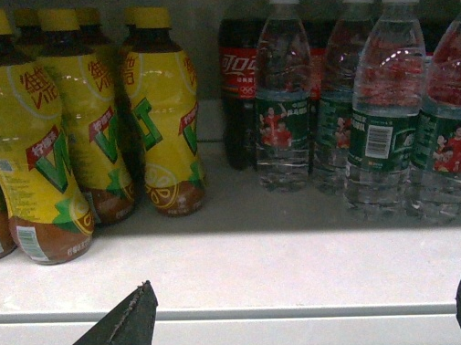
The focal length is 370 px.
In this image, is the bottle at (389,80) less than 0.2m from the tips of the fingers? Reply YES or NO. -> NO
